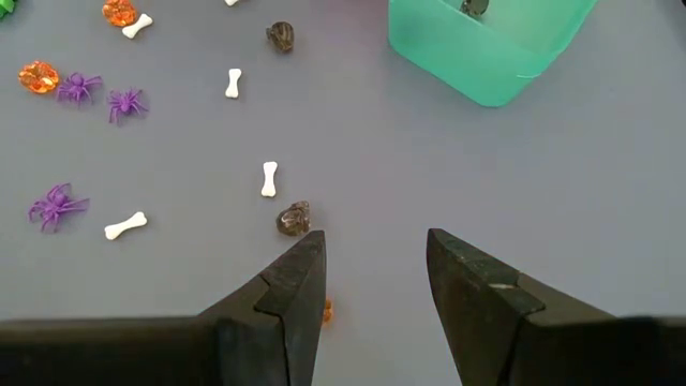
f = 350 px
Is the white bone at <136, 221> down or up from the teal plastic bin at <487, 54>, going by the image? Answer: down
For the teal plastic bin at <487, 54>, the stationary target, which direction must the white bone at <136, 221> be moved horizontally in the image? Answer: right
Would the fingertips go beyond being level with the white bone at <136, 221> if the gripper moved 17 cm the way it points? (Y/N) Answer: Y
